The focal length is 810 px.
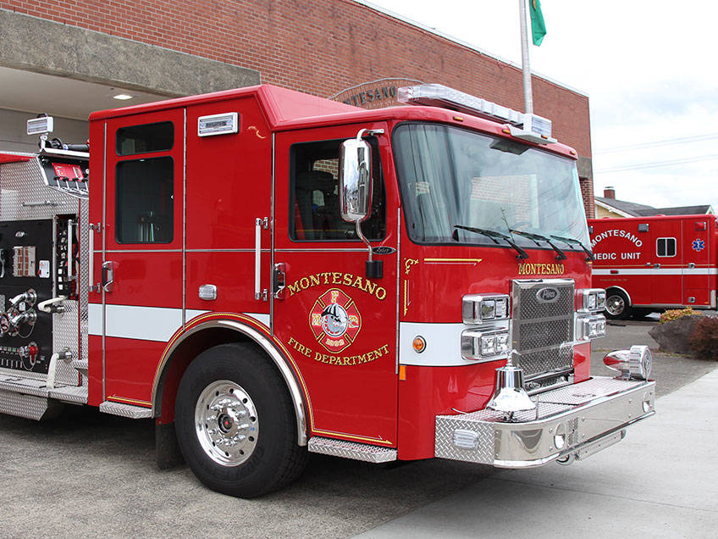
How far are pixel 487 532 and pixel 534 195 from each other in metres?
2.30

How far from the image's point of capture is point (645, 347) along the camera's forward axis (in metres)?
5.95

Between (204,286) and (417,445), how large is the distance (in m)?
1.89

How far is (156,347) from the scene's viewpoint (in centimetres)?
580

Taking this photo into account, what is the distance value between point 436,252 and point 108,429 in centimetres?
433

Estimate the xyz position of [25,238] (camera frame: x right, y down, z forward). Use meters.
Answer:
(-2.93, -0.27, 6.99)

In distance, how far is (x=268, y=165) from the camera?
5.24 metres

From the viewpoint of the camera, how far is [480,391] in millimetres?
4875

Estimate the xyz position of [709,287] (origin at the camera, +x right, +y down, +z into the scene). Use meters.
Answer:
(8.11, 0.42, 19.08)

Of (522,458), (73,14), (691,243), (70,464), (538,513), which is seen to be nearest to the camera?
(522,458)

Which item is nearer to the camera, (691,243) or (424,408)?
(424,408)

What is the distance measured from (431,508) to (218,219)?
2.38 m

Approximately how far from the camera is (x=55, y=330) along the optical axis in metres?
6.70

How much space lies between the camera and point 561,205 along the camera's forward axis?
19.6 ft

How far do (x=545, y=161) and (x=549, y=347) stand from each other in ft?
4.53

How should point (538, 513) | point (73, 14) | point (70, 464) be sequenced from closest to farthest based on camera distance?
point (538, 513)
point (70, 464)
point (73, 14)

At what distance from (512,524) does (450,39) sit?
1532 cm

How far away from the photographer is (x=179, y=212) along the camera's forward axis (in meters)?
5.74

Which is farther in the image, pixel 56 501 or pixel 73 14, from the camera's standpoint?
pixel 73 14

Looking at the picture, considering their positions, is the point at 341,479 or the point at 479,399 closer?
the point at 479,399

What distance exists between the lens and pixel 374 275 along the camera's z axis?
15.4ft

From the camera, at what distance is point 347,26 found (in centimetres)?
1513

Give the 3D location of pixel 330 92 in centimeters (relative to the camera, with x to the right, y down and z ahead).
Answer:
(-52, -322, 1476)
